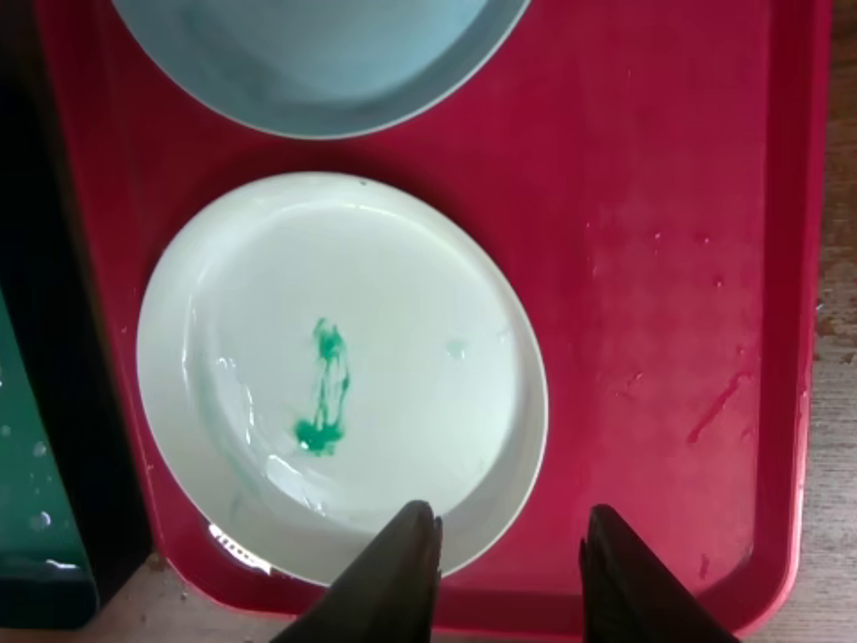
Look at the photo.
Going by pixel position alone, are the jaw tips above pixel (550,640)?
Yes.
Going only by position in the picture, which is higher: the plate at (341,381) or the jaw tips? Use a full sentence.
The plate at (341,381) is higher in the picture.
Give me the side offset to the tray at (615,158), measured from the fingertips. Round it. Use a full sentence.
The lateral move that lines the hand up with the tray at (615,158) is 0.04 m to the right.
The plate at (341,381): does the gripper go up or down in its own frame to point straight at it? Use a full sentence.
For pointing at the plate at (341,381), the required vertical shift in gripper coordinates is down.
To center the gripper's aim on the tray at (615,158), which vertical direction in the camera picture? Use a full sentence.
To aim directly at the tray at (615,158), the end effector must shift, in its own camera frame, up.
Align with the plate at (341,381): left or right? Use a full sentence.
Compared with the jaws, the plate at (341,381) is off to the left.
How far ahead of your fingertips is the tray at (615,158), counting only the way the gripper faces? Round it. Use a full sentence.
Moving straight along its axis, the tool tip reaches the level of the tray at (615,158) after 0.16 m.
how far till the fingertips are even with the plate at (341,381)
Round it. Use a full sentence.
Only counting the approach direction, the plate at (341,381) is forward of the fingertip plane by 0.16 m.
